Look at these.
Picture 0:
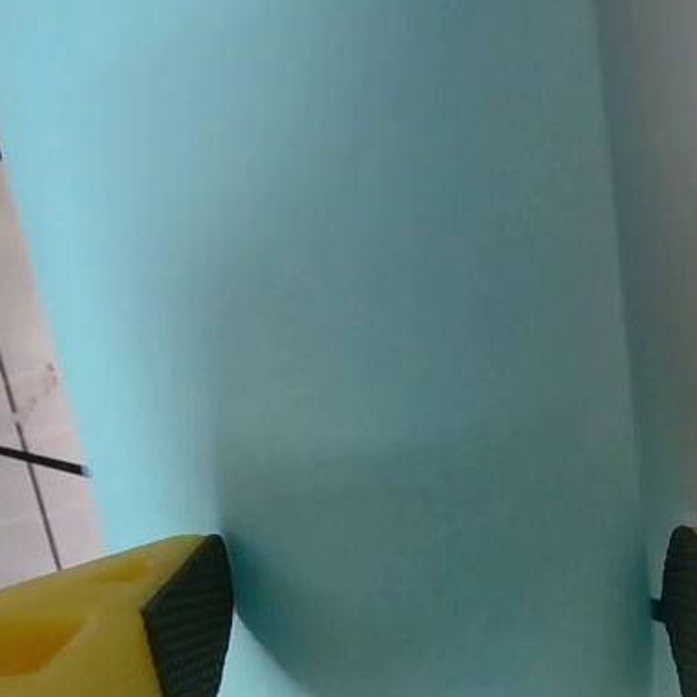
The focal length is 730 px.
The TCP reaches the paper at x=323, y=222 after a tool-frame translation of 0.016 metres to the left, 0.040 metres up and 0.020 metres forward.
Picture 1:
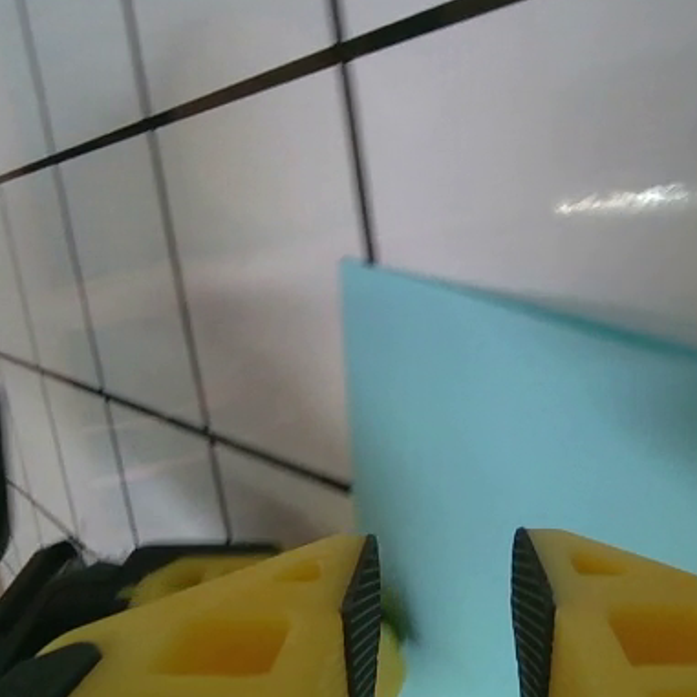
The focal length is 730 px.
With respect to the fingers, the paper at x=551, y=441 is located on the right.
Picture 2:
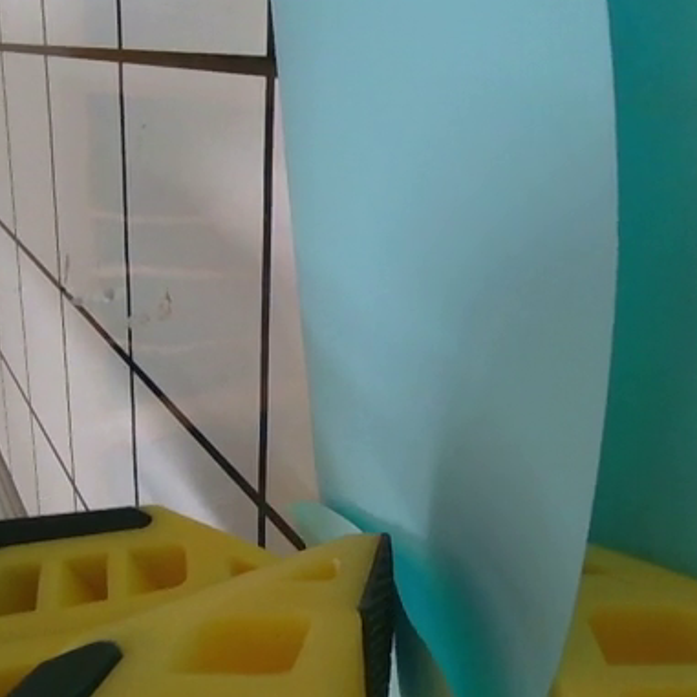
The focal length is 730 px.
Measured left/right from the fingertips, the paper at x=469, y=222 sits 0.002 metres to the right.
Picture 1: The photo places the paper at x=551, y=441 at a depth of 0.126 metres.
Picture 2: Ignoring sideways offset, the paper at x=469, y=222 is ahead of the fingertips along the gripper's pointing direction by 0.011 metres.
